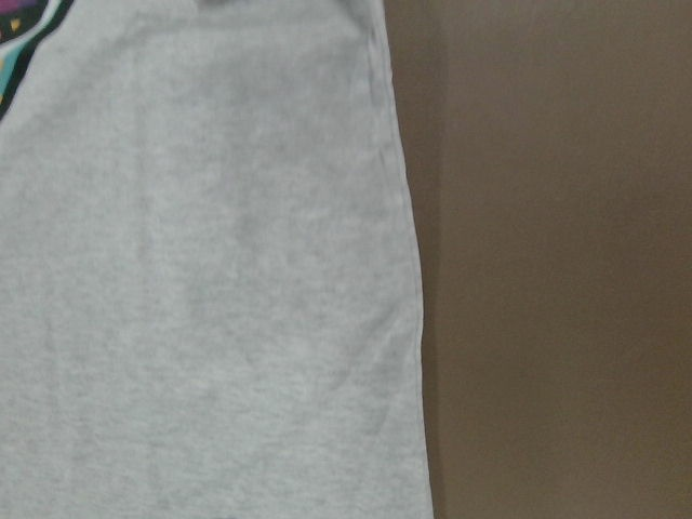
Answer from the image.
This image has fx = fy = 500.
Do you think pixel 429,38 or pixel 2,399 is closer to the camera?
Pixel 429,38.
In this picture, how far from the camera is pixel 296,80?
~23.8 cm.
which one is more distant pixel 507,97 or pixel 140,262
Pixel 140,262.
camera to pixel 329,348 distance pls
~23.9 cm.
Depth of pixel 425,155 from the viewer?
~23.3 cm.
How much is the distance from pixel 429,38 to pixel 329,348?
~15.4 cm.
